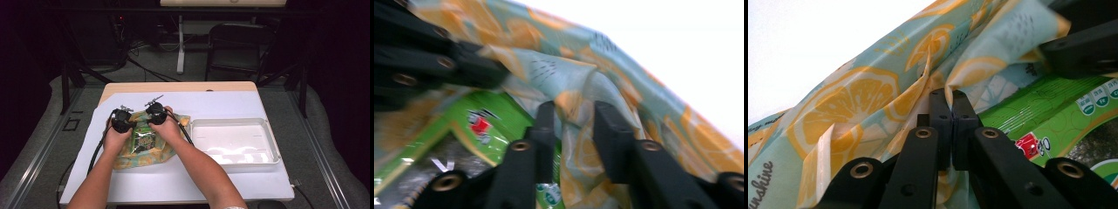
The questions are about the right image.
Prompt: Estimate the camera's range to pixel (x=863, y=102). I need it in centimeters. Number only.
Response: 8.6

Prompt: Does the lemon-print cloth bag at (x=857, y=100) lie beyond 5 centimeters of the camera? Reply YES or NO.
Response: YES

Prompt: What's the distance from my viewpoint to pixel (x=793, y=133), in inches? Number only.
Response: 2.9

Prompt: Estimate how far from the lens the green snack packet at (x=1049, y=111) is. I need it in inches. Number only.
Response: 3.8

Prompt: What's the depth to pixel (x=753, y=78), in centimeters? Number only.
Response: 13.2

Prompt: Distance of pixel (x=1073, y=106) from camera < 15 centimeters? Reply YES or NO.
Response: YES

